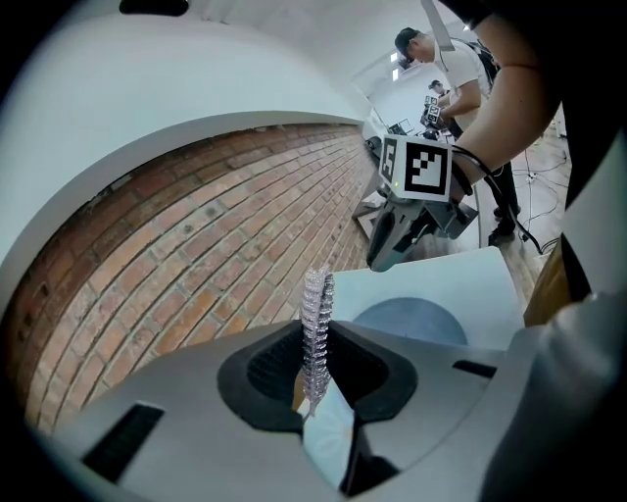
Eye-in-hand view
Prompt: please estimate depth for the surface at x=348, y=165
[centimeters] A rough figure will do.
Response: 119cm

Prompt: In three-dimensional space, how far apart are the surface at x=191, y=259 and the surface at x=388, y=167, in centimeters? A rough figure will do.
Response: 47cm

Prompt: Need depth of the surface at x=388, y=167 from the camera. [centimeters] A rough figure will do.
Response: 16cm

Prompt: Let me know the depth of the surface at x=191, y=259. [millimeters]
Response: 335mm

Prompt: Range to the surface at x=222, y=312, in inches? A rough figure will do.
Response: 14in

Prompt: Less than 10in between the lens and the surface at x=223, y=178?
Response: no

